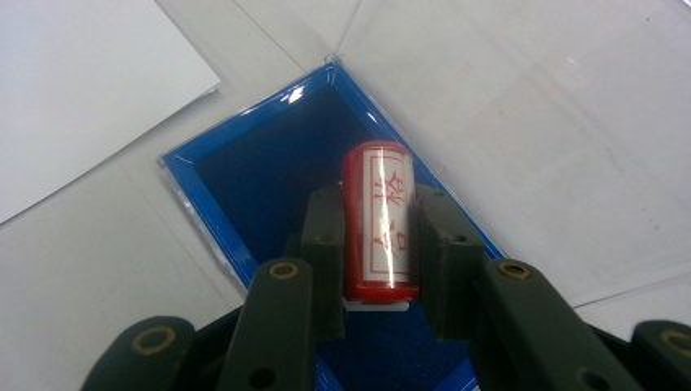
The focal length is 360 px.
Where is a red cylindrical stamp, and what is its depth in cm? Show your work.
Position in the image: (377, 163)
Endpoints: (379, 142), (381, 302)
Span in pixels = √((381 − 379)² + (302 − 142)²) = 160 px
Physical span ≈ 4.1 cm
Distance = focal length × physical span / span in pixels = 360 × 4.1 / 160 = 9.2 cm
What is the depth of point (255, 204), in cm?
13.3
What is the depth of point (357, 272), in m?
0.085
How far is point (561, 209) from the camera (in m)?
0.160
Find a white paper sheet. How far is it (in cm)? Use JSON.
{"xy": [105, 69], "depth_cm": 15.9}
